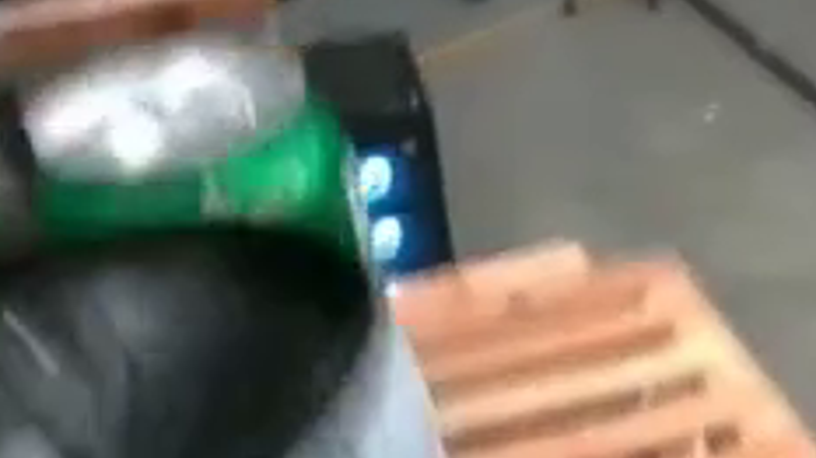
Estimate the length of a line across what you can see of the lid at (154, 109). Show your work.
Real span: about 5.4 cm
Edges: (29, 135), (303, 80)
Apparent span = sqrt((303 - 29)^2 + (135 - 80)^2) = 279 px
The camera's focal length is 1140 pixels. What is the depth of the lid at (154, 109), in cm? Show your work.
Depth = focal length * real span / apparent span = 1140 * 5.4 / 279 = 22.1 cm
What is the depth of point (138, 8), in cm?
139.6
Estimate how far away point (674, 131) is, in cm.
290.3
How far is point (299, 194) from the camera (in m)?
0.216
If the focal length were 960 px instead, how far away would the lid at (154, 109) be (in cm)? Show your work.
Depth = focal length * real span / apparent span = 960 * 5.4 / 279 = 18.6 cm
